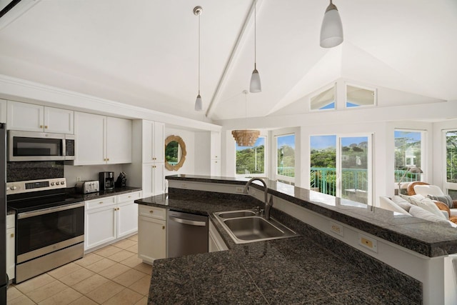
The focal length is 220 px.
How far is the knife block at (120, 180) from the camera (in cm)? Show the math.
Endpoints: (120, 172), (120, 187)
Real size ≈ 28.2 cm
Apparent size = 187 − 172 = 15 px
Depth = focal length × real size ÷ apparent size = 220 × 28.2 ÷ 15 = 413.6 cm
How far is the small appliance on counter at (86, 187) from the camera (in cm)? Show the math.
Endpoints: (75, 188), (99, 186)
Real size ≈ 36.9 cm
Apparent size = √((99 − 75)² + (188 − 186)²) = 24 px
Depth = focal length × real size ÷ apparent size = 220 × 36.9 ÷ 24 = 338.2 cm
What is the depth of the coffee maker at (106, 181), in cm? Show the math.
Endpoints: (106, 171), (106, 190)
Real size ≈ 31.6 cm
Apparent size = 190 − 171 = 19 px
Depth = focal length × real size ÷ apparent size = 220 × 31.6 ÷ 19 = 365.9 cm
